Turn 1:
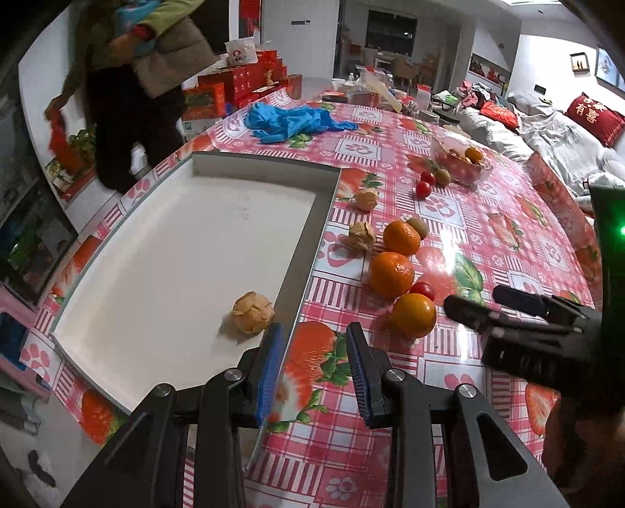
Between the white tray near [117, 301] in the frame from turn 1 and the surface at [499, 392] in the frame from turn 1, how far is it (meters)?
About 0.358 metres.

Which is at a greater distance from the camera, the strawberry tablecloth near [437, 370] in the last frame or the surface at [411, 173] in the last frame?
The surface at [411, 173] in the last frame.

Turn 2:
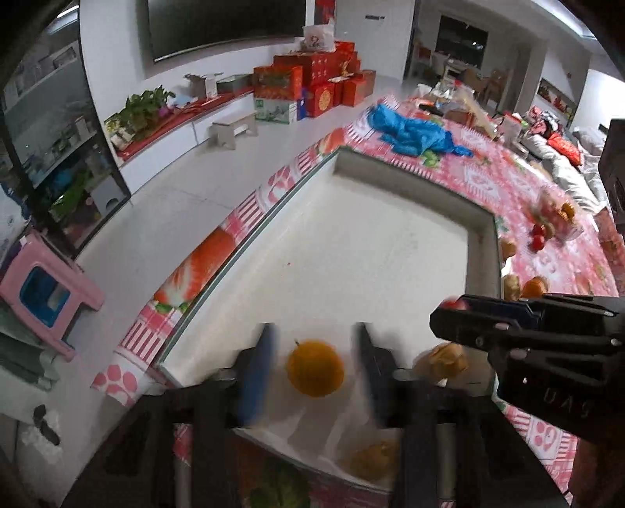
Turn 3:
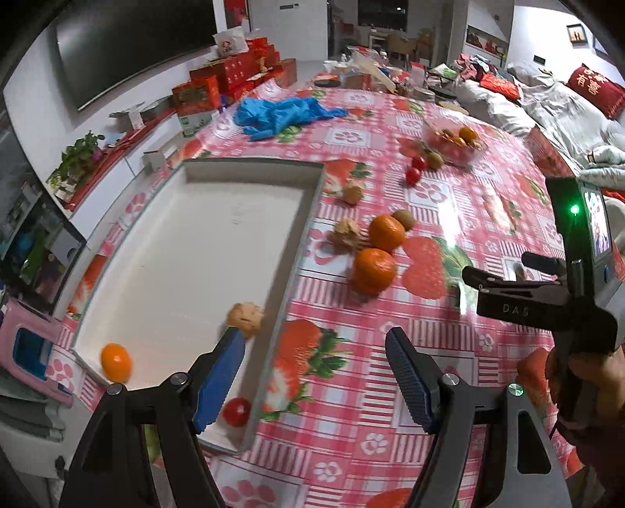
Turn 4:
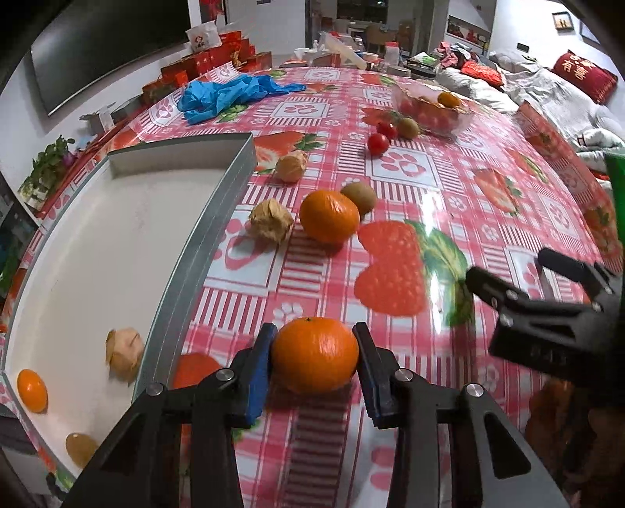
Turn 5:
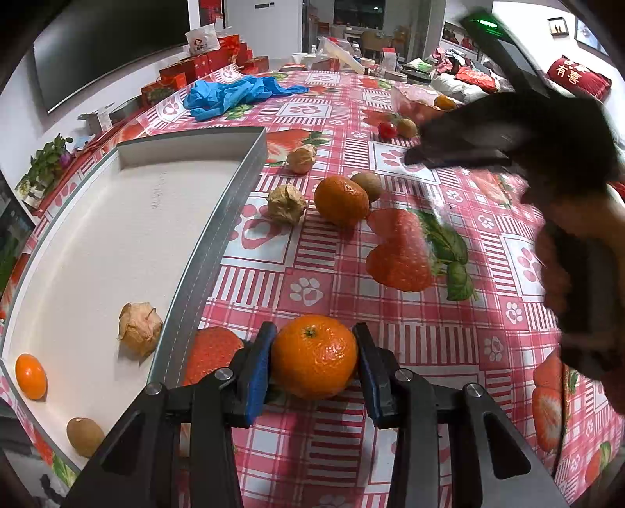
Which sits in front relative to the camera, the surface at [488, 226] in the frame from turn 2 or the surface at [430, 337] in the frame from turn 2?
The surface at [430, 337] in the frame from turn 2.

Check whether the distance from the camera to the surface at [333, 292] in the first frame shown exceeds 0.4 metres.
No.

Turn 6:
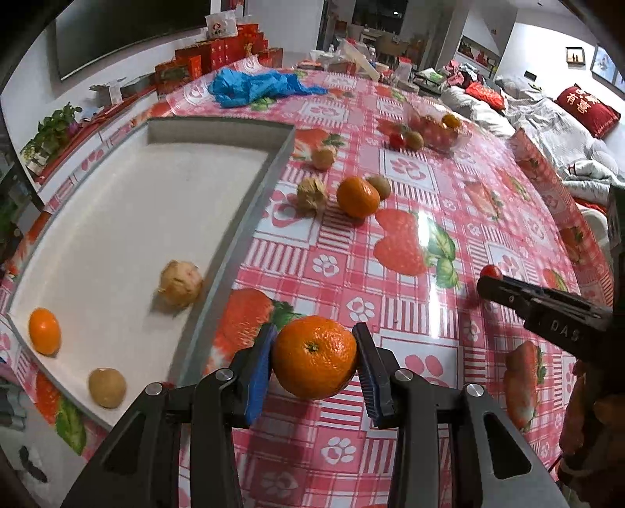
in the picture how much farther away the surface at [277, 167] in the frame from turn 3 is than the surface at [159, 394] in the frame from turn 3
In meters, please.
About 0.213 metres.

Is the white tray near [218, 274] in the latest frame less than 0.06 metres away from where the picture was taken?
No.

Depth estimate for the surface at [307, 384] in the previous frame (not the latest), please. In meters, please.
About 0.088 metres.

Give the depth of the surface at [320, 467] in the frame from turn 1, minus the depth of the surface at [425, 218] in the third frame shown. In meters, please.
-0.144 metres.

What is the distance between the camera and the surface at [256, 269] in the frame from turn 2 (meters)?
About 0.199 metres.

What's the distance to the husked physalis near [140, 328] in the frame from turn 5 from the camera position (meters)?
About 0.097 metres.

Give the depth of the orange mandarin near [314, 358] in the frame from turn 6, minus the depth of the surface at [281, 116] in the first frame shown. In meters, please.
-0.334 metres.

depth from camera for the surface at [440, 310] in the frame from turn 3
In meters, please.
About 0.197 metres.

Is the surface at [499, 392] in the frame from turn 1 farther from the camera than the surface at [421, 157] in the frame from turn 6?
No.

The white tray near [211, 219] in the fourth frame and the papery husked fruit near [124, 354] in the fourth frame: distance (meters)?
About 0.097 metres.

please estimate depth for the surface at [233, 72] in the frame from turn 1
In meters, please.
About 1.343 metres.

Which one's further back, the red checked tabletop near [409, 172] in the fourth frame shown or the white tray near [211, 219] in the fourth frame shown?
The red checked tabletop.

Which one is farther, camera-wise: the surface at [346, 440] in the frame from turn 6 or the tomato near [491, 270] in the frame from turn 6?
The tomato near [491, 270] in the frame from turn 6.

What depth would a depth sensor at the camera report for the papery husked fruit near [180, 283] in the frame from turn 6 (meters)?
About 0.126 metres.

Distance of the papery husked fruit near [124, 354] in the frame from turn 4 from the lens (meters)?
About 0.092 metres.

